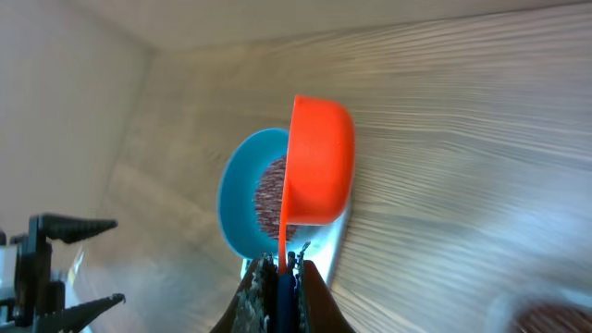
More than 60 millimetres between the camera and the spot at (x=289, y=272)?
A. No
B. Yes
B
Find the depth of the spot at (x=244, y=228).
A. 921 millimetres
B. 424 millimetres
B
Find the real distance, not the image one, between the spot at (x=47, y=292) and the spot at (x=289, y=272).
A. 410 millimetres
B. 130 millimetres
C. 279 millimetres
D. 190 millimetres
A
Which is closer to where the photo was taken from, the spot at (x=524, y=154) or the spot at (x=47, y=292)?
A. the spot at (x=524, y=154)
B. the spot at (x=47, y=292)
A
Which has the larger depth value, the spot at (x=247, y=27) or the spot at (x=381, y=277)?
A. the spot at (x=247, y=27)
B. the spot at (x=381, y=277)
A
